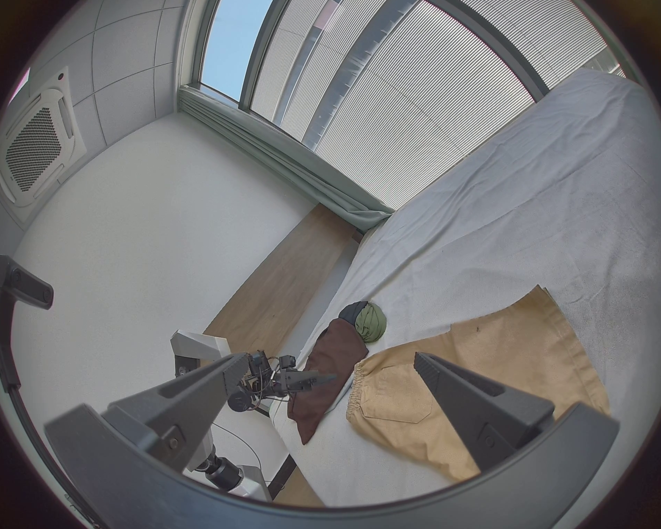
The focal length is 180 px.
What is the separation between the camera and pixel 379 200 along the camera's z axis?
51.08 inches

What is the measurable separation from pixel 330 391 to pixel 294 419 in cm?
21.0

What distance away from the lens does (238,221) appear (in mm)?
1140

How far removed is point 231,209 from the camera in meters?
1.146

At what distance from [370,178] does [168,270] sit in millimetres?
1456

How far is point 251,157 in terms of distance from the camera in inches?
54.68

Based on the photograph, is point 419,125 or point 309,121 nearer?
point 419,125

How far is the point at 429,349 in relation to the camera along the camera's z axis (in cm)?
31.6

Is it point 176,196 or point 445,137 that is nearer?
point 445,137

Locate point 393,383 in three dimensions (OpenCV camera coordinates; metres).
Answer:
(0.134, 0.251, 0.325)

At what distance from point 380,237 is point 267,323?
2.837 feet

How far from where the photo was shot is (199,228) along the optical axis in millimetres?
997

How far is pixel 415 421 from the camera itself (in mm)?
224

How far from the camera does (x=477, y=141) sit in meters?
0.739

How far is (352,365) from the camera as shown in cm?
48.8

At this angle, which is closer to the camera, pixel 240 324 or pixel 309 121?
pixel 240 324

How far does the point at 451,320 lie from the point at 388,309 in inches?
9.84

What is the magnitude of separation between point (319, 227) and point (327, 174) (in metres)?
0.405

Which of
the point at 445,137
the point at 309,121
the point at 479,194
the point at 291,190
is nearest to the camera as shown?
the point at 479,194

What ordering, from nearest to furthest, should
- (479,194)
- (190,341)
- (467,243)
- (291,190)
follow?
(190,341) < (467,243) < (479,194) < (291,190)

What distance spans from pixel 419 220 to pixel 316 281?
28.61 inches

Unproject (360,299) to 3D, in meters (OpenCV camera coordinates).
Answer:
(0.127, 0.150, 0.751)

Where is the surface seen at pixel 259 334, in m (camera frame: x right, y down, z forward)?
(-0.392, 0.382, 0.911)
